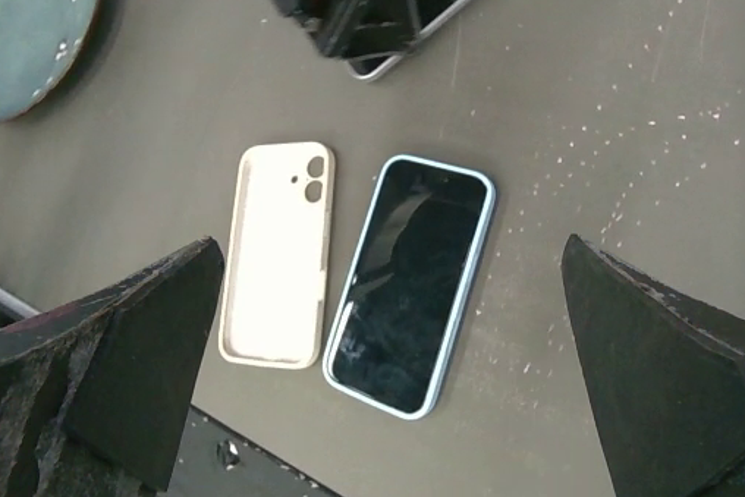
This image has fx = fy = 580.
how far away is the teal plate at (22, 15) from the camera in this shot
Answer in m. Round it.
about 0.57 m
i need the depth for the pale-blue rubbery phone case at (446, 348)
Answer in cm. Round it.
about 33 cm
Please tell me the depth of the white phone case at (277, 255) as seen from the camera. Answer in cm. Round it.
about 40 cm
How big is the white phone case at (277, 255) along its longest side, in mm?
about 155 mm
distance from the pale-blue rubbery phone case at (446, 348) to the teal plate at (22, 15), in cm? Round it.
about 54 cm
